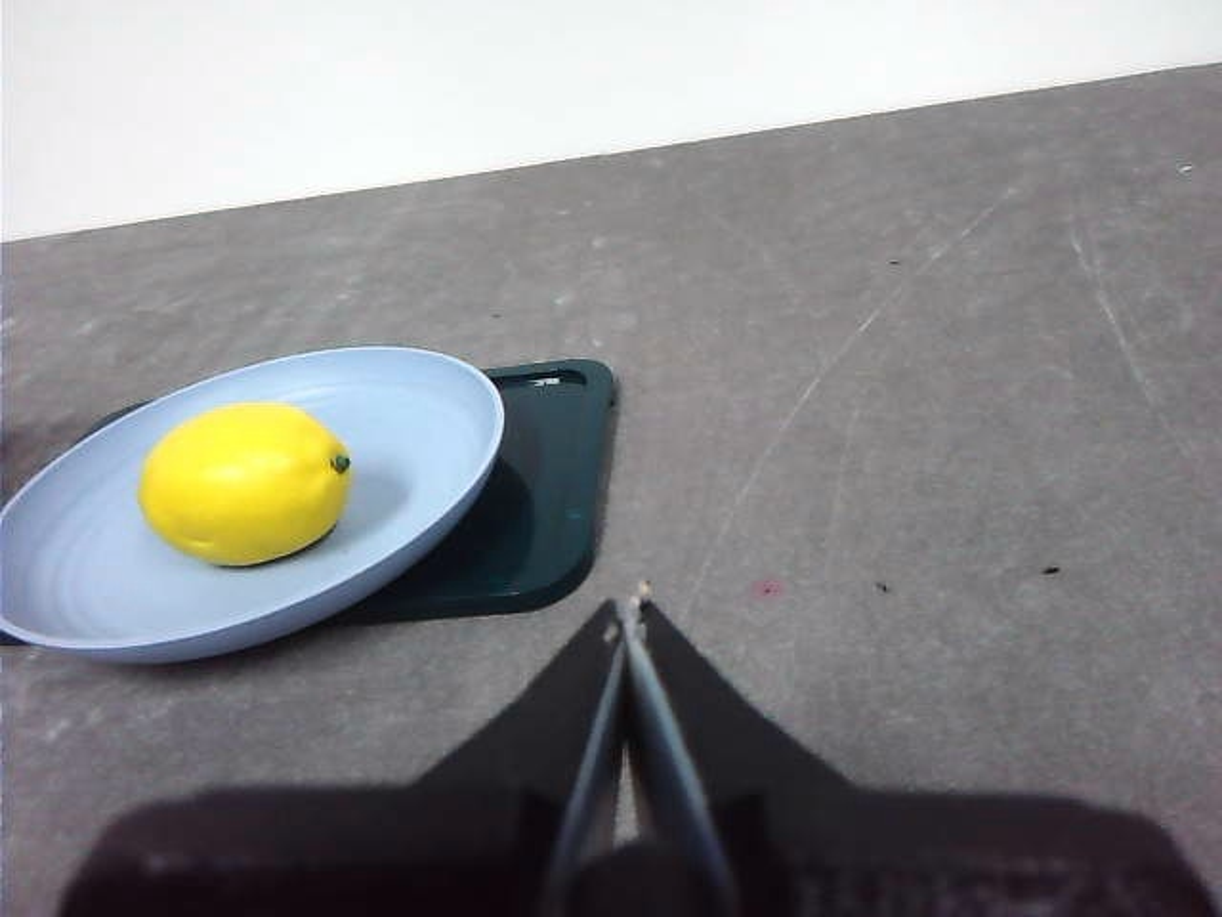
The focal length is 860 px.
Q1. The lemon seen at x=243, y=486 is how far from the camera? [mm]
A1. ~299 millimetres.

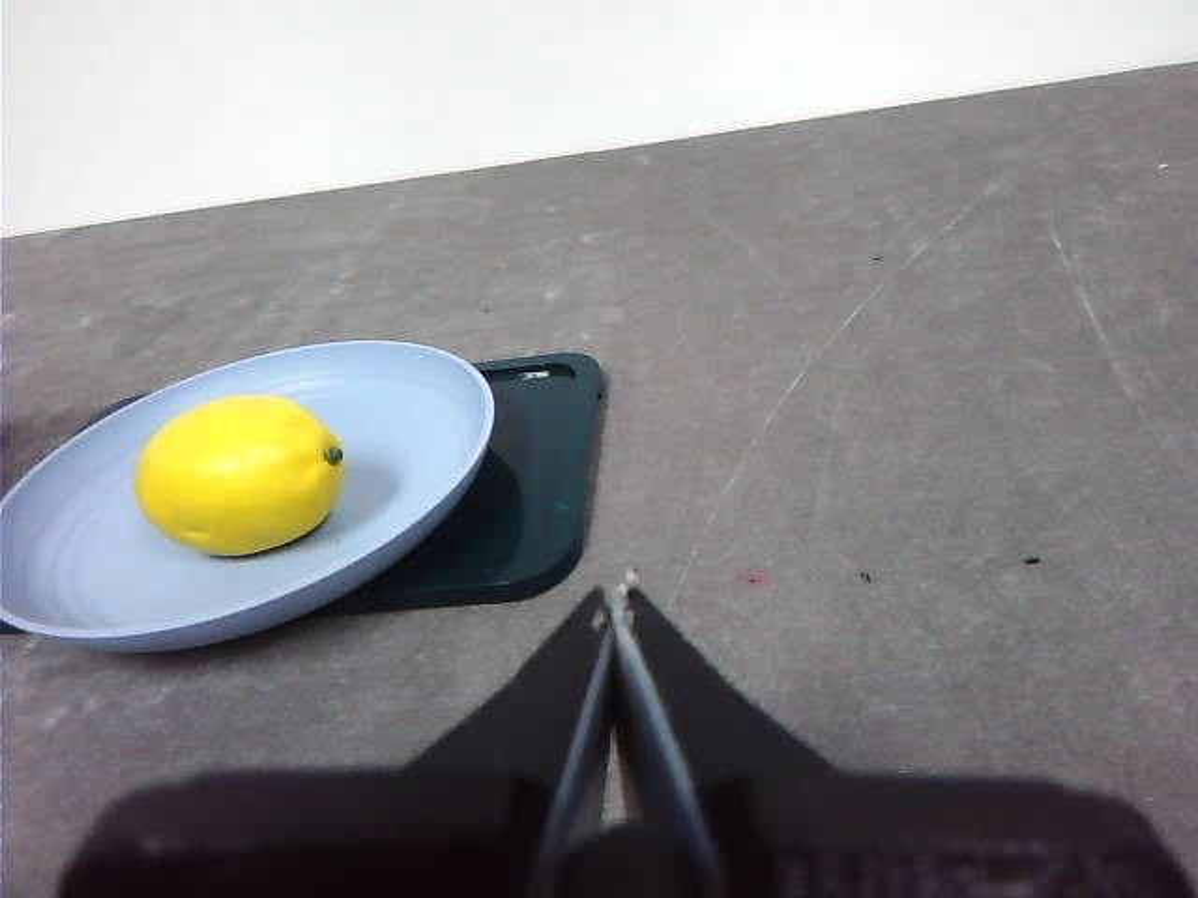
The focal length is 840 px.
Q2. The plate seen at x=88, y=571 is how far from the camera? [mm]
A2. ~327 millimetres.

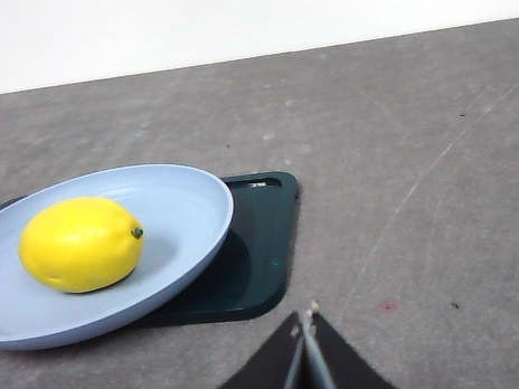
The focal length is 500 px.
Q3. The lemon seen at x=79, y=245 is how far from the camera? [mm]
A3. ~299 millimetres.

